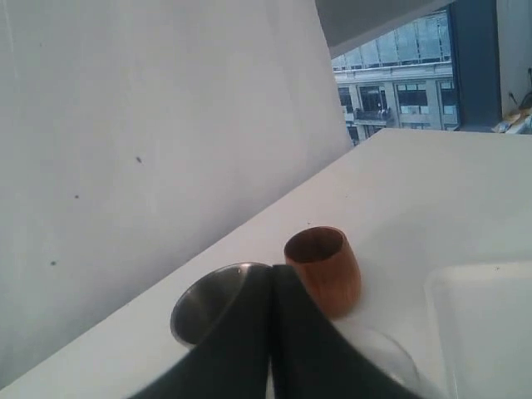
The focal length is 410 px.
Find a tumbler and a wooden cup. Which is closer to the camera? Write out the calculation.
Tumbler: at (204, 302), depth ≈ 35.0 cm
Wooden cup: at (323, 267), depth ≈ 41.0 cm
Compare the depths: 35.0 < 41.0
Closer to the camera: tumbler
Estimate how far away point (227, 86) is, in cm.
67.8
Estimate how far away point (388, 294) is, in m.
0.406
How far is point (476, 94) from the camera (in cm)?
198.6
